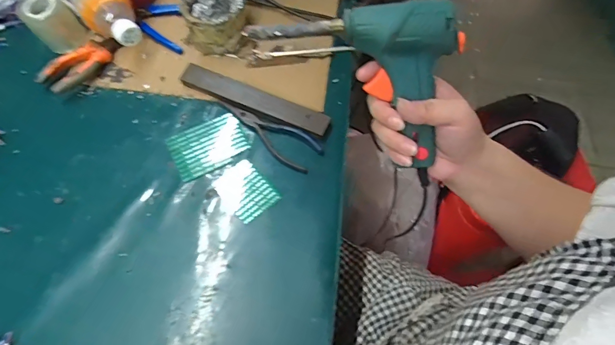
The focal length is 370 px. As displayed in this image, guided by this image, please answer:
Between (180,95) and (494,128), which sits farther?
(494,128)

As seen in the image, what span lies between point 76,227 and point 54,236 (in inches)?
0.98

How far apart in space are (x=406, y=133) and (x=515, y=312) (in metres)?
0.165

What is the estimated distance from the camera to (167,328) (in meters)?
0.383

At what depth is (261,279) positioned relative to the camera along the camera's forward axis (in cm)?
40.7

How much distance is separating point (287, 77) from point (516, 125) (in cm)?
55.6

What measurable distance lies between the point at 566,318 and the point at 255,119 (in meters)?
0.383

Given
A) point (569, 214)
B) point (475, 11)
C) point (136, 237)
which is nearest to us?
point (569, 214)

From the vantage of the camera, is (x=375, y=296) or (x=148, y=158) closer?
(x=148, y=158)

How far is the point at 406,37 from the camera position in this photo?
11.67 inches

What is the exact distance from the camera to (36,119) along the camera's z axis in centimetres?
49.4

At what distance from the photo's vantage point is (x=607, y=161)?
139.3cm

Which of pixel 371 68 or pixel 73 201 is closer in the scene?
pixel 371 68

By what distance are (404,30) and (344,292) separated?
368 mm

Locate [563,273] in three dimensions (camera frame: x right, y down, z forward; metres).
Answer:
(0.167, 0.066, 0.241)

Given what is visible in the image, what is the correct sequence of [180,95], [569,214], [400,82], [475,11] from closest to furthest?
[400,82], [569,214], [180,95], [475,11]

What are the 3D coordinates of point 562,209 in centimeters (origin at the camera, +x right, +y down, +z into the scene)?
(26.0, 3.8, 37.7)

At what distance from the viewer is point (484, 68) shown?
4.956 feet

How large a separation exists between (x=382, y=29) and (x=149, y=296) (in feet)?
1.162

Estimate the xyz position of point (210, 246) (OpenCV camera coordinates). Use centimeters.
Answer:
(-11.1, 8.5, 42.3)

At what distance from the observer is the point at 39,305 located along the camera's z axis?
0.392 m

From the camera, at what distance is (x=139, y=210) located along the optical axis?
442 mm

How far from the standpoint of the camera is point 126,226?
17.04 inches
